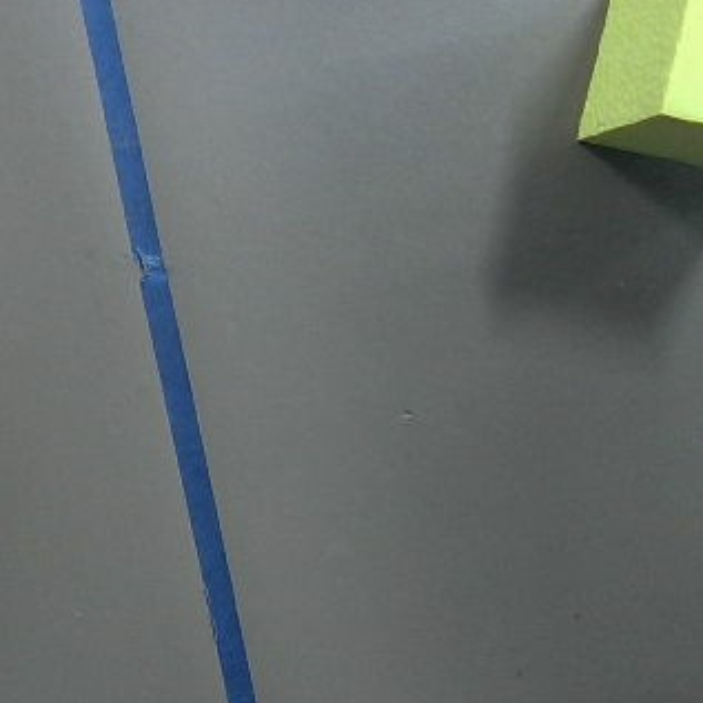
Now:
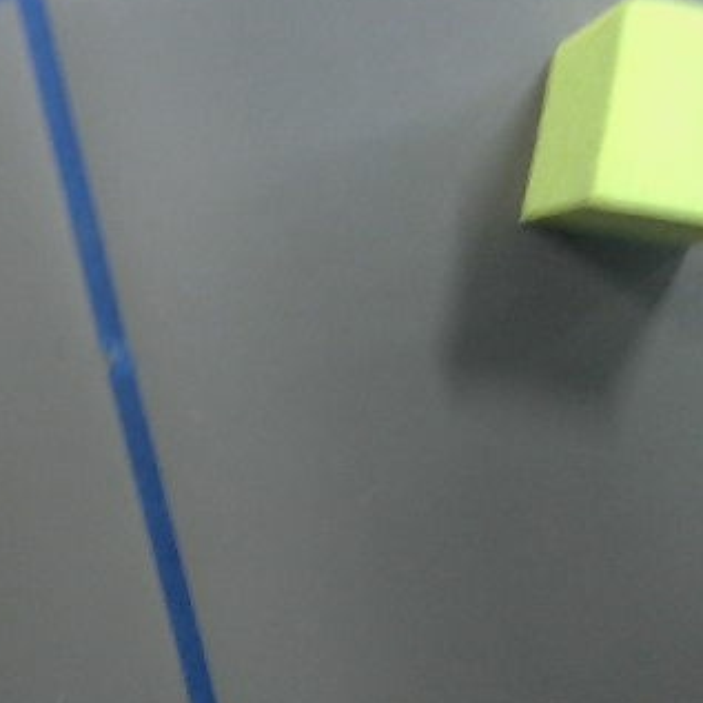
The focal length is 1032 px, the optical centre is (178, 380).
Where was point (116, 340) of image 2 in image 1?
[151, 252]
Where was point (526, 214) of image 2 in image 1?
[585, 131]
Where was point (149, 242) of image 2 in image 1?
[189, 150]
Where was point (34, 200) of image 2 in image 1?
[70, 100]
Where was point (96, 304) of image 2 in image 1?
[131, 213]
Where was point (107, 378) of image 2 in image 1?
[140, 290]
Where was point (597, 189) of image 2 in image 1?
[668, 102]
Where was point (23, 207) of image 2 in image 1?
[58, 107]
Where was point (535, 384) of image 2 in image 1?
[582, 313]
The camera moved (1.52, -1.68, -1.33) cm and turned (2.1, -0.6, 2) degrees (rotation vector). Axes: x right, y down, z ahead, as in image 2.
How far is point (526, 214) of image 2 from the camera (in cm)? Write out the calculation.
Match in image 1: (585, 131)
Lens distortion: small
Corrected for the turn = (585, 131) rotated by (-2.1, 0.6, -2) degrees = (586, 156)
Parallax in x = 586 - 526 = 60 px
Pixels from centre = 586 - 178 = 408 px
Depth = (focal length * move right - pixels from centre * move ahead) / parallax = (1032 * 1.52 - 408 * (-1.33)) / 60 = (1568.64 - (-542.64)) / 60 = 2111.28 / 60 = 35.2 cm
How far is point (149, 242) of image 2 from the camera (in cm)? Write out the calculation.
Match in image 1: (189, 150)
Lens distortion: small
Corrected for the turn = (189, 150) rotated by (-2.1, 0.6, -2) degrees = (192, 189)
Parallax in y = 189 - 242 = -53 px
Pixels from centre = 189 - 380 = -191 px
Depth = (focal length * move down - pixels from centre * move ahead) / parallax = (1032 * (-1.68) - (-191) * (-1.33)) / (-53) = (-1733.76 - 254.03) / (-53) = -1987.79 / (-53) = 37.5 cm
